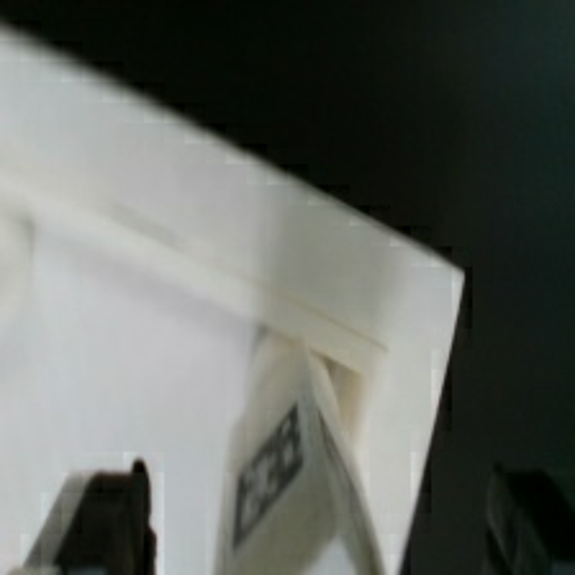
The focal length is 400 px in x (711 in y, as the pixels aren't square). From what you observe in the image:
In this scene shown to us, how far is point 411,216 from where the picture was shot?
0.155 meters

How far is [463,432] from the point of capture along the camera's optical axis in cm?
16.8

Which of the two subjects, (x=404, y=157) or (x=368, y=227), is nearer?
(x=368, y=227)

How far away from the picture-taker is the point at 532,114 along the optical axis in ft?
0.504

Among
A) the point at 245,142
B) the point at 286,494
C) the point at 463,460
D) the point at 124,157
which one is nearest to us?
the point at 286,494

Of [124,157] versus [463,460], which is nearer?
[124,157]

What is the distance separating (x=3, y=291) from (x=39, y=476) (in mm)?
43

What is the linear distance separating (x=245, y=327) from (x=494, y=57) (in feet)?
0.356

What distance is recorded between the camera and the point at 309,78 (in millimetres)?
146

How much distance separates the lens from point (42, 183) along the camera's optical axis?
119 mm

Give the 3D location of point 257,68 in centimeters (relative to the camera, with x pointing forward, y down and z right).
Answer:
(14.5, -4.3, -1.2)

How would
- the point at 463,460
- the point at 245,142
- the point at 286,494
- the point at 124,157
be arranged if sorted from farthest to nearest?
the point at 463,460 > the point at 245,142 > the point at 124,157 > the point at 286,494

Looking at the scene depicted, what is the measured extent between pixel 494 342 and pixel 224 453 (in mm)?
110

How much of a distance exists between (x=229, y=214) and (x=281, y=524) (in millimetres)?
59

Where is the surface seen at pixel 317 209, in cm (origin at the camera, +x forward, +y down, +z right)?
(12.4, -1.3, 0.8)

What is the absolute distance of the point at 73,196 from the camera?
12.0 cm

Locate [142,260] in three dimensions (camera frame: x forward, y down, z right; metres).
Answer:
(0.123, -0.004, -0.045)

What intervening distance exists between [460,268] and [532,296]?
0.101 feet

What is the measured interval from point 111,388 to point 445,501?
0.450 ft

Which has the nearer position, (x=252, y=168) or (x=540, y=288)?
(x=252, y=168)

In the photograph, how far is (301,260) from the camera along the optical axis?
0.126m

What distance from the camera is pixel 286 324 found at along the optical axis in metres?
0.128

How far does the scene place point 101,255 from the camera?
147 millimetres
